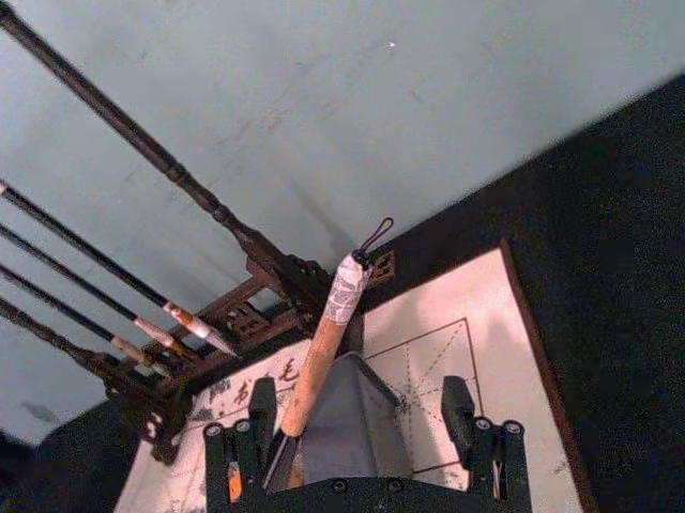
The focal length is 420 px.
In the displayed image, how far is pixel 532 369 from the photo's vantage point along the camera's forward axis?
247 mm

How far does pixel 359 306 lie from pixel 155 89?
267mm

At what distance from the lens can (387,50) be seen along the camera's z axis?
0.34 m

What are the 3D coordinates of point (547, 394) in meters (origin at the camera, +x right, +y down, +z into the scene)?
(0.114, 0.076, 0.230)

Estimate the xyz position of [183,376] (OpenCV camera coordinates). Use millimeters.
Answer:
(-158, 121, 422)

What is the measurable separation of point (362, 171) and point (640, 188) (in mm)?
224

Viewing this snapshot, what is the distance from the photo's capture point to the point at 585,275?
26.7cm

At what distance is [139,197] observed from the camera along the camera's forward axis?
0.45 meters

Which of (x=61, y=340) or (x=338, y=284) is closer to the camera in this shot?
(x=338, y=284)

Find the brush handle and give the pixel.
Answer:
[320,352]

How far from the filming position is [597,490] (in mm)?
193

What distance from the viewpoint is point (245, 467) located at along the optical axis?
12.3cm

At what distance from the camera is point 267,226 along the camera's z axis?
462 millimetres

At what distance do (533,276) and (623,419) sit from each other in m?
0.11

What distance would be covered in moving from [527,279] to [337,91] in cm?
21.6

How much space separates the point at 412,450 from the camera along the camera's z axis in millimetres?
265

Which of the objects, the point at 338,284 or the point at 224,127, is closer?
the point at 338,284

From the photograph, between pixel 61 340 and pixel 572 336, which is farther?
pixel 61 340
